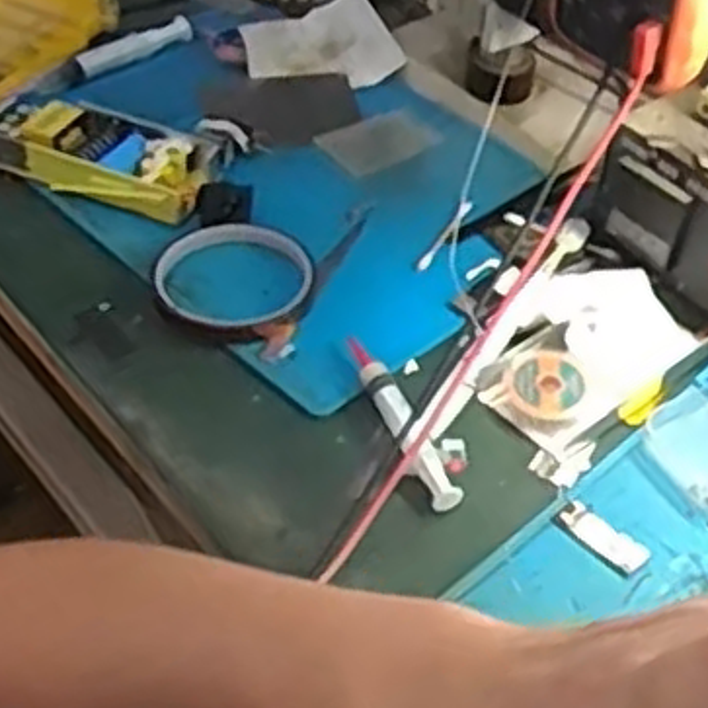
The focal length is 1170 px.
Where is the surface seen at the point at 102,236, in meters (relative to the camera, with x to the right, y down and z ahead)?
(-0.141, -0.066, 0.667)

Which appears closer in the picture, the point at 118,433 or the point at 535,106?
the point at 118,433

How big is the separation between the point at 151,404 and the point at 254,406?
0.163 ft

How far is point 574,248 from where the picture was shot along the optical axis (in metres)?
0.660

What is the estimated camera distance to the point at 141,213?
2.187 ft

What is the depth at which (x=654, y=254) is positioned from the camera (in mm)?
635

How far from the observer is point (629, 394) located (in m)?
0.580

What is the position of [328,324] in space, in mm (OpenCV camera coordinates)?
(-13, -16, 620)

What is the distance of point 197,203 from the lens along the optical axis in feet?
2.162

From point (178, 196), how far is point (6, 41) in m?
0.197

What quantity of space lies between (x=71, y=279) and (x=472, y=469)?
241 millimetres

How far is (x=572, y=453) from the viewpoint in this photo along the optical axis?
1.845 ft

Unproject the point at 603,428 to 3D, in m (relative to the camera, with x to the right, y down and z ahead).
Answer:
(0.124, 0.036, 0.569)

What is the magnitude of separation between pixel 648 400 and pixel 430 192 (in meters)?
0.196

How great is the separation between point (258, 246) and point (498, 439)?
0.179m

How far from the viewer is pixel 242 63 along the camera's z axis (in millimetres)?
793

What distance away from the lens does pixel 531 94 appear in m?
0.765

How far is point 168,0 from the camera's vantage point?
0.856 metres

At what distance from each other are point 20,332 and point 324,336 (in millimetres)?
156
